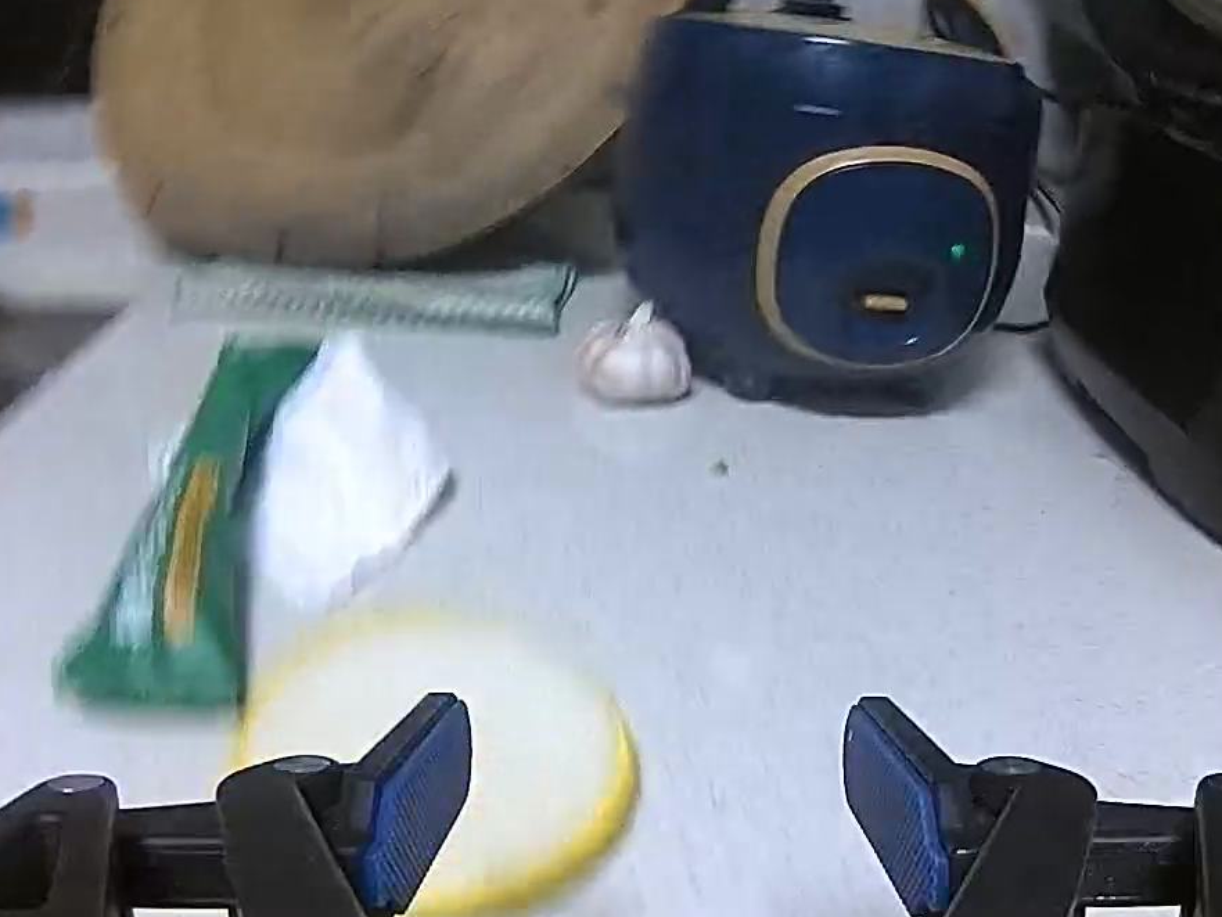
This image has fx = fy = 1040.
(1) After setting the jaws for the round wooden board at pixel 380,18 and then reaching for the garlic bulb, is the jaw gap too narrow or too wide?
Solution: too wide
(2) Which would need the larger protective sleeve, the garlic bulb or the round wooden board at pixel 380,18?
Solution: the round wooden board
